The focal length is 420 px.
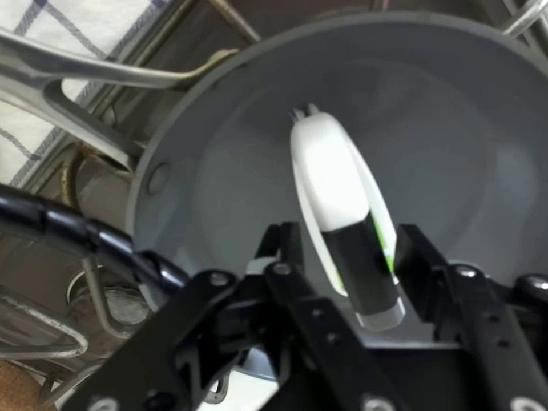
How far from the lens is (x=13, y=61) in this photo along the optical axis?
0.394 feet

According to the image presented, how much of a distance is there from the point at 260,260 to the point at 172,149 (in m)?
0.06

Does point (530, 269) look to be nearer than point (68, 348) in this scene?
Yes

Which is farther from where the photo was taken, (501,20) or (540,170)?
(501,20)

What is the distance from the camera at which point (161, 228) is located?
19.5 centimetres

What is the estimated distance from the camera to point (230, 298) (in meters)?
0.11

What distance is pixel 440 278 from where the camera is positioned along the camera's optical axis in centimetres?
12.9

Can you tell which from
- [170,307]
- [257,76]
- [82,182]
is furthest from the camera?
[82,182]

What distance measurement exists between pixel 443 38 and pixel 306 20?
0.283ft

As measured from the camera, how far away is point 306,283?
0.387ft

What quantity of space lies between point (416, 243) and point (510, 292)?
34 mm

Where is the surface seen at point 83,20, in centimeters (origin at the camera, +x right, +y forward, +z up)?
(-9.0, 19.7, 8.7)

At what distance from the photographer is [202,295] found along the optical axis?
0.11 meters

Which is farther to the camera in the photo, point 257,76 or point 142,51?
point 142,51

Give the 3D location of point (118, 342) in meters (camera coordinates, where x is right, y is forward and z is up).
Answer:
(-0.113, 0.302, -0.100)

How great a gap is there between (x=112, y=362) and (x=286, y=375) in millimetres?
41

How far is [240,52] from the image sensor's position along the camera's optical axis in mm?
138

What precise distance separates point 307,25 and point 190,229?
117 millimetres

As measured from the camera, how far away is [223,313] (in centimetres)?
11.1

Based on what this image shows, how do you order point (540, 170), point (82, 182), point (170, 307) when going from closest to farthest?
1. point (170, 307)
2. point (540, 170)
3. point (82, 182)

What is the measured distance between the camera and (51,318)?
0.912ft

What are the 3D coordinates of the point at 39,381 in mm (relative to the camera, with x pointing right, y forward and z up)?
(-201, 358, -151)

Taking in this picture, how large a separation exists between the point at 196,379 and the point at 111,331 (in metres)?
0.21
